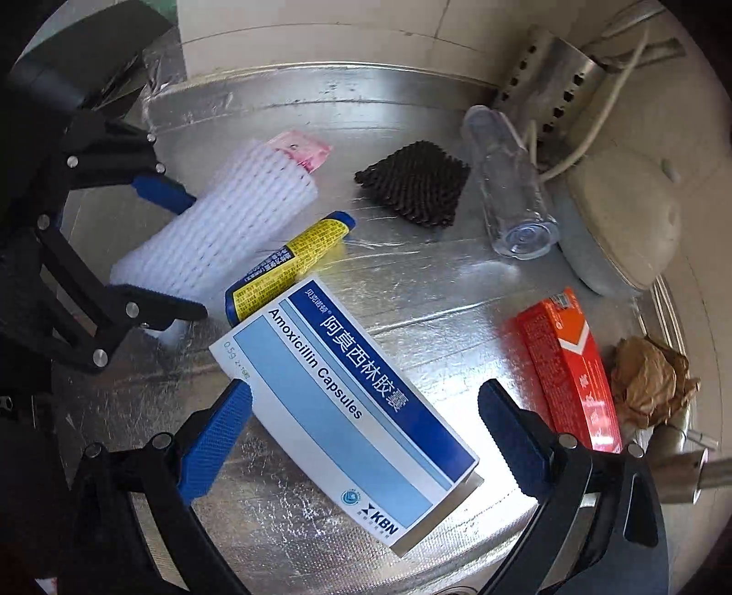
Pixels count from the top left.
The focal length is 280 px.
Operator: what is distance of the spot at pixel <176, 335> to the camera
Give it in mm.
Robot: 131 millimetres.
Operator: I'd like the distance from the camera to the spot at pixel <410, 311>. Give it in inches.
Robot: 6.5 inches.
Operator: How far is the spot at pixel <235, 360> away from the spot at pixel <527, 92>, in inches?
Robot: 13.7 inches.
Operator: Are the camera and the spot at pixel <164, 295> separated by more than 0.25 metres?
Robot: No.
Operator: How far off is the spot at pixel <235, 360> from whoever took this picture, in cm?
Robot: 11.2 centimetres.
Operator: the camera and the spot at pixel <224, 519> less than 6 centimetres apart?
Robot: No.
